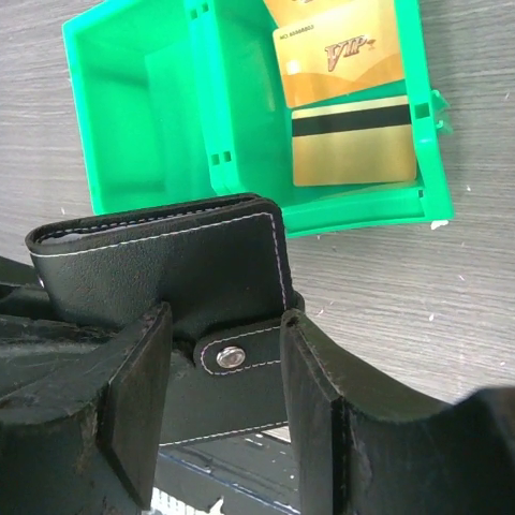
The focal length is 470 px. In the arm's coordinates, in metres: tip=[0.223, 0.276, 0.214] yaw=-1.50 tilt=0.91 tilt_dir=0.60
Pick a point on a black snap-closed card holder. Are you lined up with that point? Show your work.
Black snap-closed card holder: at (193, 254)
Going straight down, the gripper lands at: (227, 318)
Error right in the picture ≈ -0.002 m
Error up in the picture ≈ 0.022 m
Picture right, in the arm's axes = (cos(yaw), sin(yaw)) = (cos(-1.50), sin(-1.50)) = (0.071, -0.997)
Picture up, in the arm's axes = (-sin(yaw), cos(yaw)) = (0.997, 0.071)
Move = error right · picture right + error up · picture up = -0.002 · (0.071, -0.997) + 0.022 · (0.997, 0.071) = (0.022, 0.004) m
Target = tip + move = (0.223, 0.276) + (0.022, 0.004) = (0.245, 0.280) m
Distance to move = √(0.022² + 0.004²) = 0.022 m
Lined up (within 0.02 m)? 0.022 ≥ 0.02, so no
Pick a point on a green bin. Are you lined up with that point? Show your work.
Green bin: at (180, 107)
Going straight down, the gripper lands at: (227, 318)
Error right in the picture ≈ -0.172 m
Error up in the picture ≈ 0.117 m
Picture right, in the arm's axes = (cos(yaw), sin(yaw)) = (cos(-1.50), sin(-1.50)) = (0.071, -0.997)
Picture up, in the arm's axes = (-sin(yaw), cos(yaw)) = (0.997, 0.071)
Move = error right · picture right + error up · picture up = -0.172 · (0.071, -0.997) + 0.117 · (0.997, 0.071) = (0.104, 0.180) m
Target = tip + move = (0.223, 0.276) + (0.104, 0.180) = (0.327, 0.456) m
Distance to move = √(0.104² + 0.180²) = 0.208 m
Lined up (within 0.02 m)? 0.208 ≥ 0.02, so no
